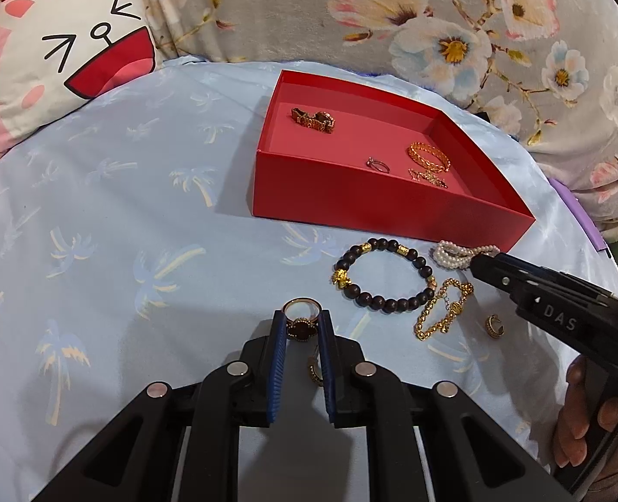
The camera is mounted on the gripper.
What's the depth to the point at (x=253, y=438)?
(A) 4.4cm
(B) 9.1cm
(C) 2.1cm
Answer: B
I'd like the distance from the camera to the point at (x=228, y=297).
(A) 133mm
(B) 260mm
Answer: A
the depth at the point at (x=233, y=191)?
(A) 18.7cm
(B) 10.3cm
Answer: A
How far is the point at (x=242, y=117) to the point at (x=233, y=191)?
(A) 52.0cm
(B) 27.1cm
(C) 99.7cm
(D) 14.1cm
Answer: D
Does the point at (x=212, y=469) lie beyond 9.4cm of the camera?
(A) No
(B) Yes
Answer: A
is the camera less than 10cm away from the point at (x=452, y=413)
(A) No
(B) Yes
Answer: B
